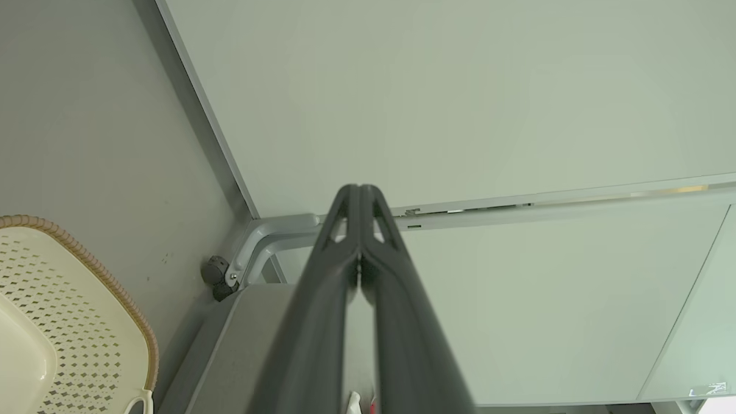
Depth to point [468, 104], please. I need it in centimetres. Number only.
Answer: 73.1
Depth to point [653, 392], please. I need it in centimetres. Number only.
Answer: 138.8
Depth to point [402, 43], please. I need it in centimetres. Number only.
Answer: 66.0
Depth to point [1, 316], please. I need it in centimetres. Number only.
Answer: 40.2
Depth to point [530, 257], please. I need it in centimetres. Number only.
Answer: 99.2
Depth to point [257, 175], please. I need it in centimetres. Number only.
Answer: 87.2
